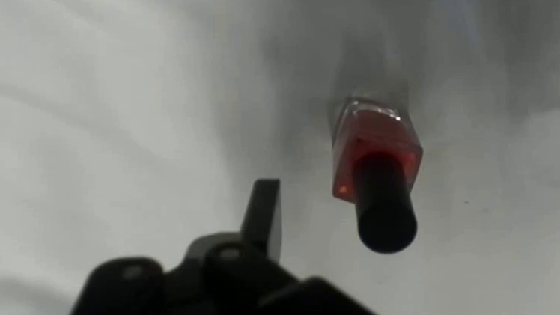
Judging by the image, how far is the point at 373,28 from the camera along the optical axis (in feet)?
0.693

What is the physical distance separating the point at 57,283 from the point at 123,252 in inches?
1.47

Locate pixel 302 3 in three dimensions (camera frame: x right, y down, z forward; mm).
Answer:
(9, -60, 210)

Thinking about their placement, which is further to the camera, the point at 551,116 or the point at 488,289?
the point at 488,289

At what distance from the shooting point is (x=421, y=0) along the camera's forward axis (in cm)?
20.5

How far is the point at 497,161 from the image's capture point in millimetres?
228

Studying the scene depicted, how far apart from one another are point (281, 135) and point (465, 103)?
0.077 metres

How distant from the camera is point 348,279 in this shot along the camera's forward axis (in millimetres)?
257

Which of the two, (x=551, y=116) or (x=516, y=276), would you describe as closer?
(x=551, y=116)

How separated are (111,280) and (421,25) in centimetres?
15.2

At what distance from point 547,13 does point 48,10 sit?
0.639 ft

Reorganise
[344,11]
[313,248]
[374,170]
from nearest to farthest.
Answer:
[374,170], [344,11], [313,248]

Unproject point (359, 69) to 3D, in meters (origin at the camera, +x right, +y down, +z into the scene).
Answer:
(0.032, -0.035, 0.218)

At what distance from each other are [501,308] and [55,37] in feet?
0.753

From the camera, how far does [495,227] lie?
0.787ft

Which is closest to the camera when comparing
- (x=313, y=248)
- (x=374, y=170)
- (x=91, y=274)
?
(x=91, y=274)

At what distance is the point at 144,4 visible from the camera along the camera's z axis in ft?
0.710

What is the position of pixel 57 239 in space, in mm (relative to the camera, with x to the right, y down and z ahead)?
(-101, 37, 263)

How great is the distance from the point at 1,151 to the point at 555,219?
243 millimetres

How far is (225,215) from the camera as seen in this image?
250 millimetres

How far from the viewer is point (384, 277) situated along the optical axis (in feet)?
0.837

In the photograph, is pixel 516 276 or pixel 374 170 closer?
pixel 374 170

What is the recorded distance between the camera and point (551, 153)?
22.4 centimetres
